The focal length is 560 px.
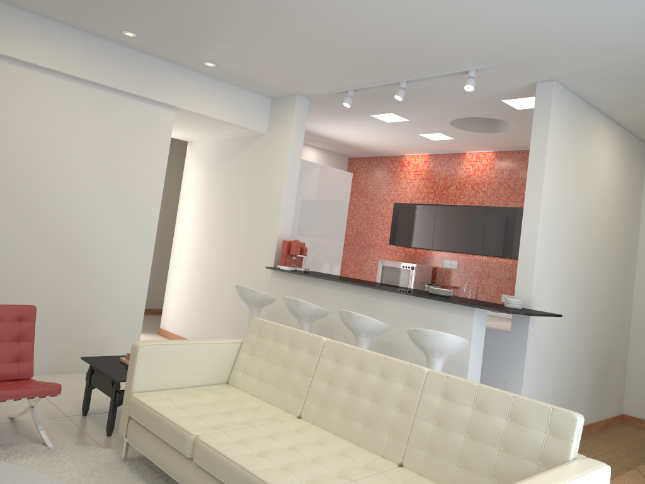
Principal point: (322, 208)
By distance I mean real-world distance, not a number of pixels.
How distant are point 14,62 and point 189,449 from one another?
3783 mm

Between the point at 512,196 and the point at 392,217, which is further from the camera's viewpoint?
the point at 392,217

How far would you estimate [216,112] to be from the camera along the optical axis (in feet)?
20.3

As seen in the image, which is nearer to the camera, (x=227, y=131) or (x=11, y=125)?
(x=11, y=125)

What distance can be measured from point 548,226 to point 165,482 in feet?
11.8

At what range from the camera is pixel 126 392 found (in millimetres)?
3510

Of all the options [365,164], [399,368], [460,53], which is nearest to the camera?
[399,368]

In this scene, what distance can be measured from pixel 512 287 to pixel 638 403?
1.94 metres

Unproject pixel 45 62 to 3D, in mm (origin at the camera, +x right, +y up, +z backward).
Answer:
(-2471, 1308, -4966)

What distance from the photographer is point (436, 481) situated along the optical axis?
2.65 m

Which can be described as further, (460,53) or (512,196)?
(512,196)

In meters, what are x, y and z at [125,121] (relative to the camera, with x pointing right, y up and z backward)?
(-1.97, 0.87, -5.58)

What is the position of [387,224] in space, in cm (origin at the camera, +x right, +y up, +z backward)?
(106, -26, -918)

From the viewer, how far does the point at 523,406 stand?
2531 millimetres

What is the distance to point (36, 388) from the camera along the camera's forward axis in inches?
136

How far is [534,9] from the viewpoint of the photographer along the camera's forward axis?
3.62 metres

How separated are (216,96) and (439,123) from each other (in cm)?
270

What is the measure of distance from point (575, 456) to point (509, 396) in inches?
14.0

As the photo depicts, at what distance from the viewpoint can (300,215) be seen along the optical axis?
6.69 m

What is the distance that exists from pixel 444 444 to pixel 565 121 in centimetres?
339

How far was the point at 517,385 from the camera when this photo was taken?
15.3 feet

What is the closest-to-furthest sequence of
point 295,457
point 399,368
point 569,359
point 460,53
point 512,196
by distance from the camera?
1. point 295,457
2. point 399,368
3. point 460,53
4. point 569,359
5. point 512,196

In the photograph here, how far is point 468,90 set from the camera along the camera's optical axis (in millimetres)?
4826
